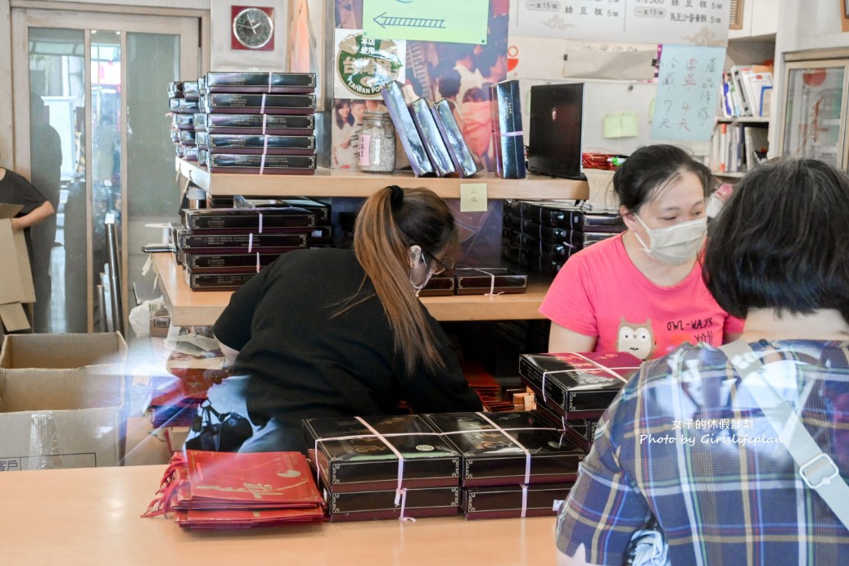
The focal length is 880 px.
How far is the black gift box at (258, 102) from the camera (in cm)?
279.5
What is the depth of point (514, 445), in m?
1.623
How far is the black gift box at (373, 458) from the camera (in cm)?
156.5
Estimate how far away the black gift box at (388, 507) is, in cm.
156.9
